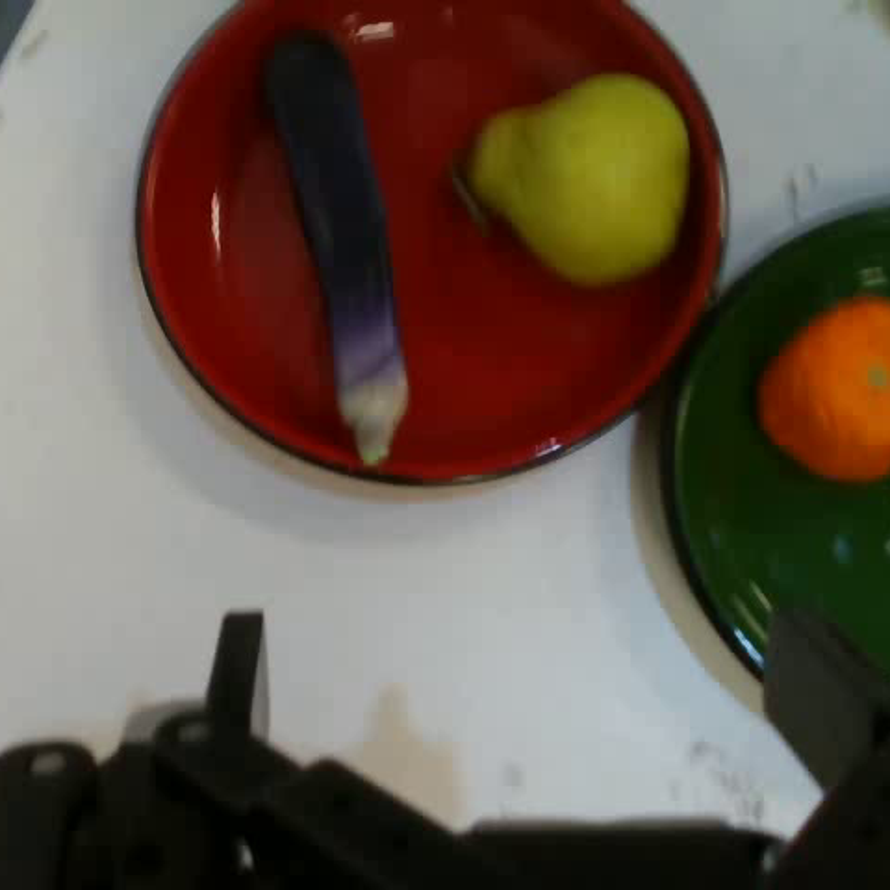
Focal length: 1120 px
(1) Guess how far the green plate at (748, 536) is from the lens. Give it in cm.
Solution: Approximately 45.4 cm.
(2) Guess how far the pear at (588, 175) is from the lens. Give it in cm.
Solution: Approximately 43.0 cm.
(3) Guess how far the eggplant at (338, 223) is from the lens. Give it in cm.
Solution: Approximately 46.8 cm.
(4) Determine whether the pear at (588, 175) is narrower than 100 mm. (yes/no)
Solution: yes
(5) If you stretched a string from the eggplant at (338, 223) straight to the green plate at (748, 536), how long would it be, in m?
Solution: ~0.209 m
